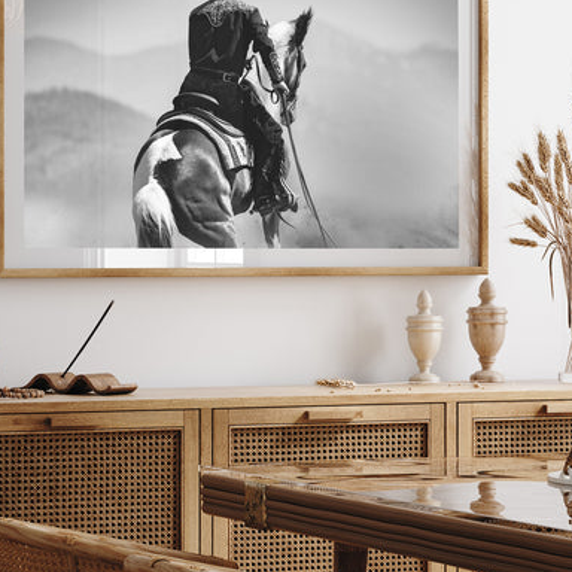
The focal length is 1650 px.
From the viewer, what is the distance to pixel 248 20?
15.3 ft

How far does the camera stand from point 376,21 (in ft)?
15.7

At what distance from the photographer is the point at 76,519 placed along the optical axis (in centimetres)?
413

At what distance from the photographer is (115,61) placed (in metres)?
4.56

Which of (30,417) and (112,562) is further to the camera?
(30,417)

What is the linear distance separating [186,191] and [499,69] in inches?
41.1

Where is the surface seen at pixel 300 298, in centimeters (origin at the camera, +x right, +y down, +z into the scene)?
(4, 4, 475)

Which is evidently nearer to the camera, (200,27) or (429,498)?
(429,498)

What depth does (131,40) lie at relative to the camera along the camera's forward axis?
4575 mm

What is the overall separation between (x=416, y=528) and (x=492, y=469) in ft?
2.08

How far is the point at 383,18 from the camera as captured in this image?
478cm

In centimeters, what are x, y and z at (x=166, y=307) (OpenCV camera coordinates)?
(-34, 6, 464)

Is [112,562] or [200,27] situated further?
[200,27]

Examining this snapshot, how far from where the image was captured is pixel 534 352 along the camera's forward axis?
4.96 metres

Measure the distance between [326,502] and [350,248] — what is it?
7.07 feet

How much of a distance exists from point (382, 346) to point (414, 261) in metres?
0.26

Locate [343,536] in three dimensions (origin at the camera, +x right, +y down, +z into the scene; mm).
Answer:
(90, 392, 2590)

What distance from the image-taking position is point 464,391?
4.42 m

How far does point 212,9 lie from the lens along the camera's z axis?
4633 mm

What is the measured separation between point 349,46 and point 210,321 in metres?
0.89

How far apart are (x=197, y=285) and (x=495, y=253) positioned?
0.91 meters
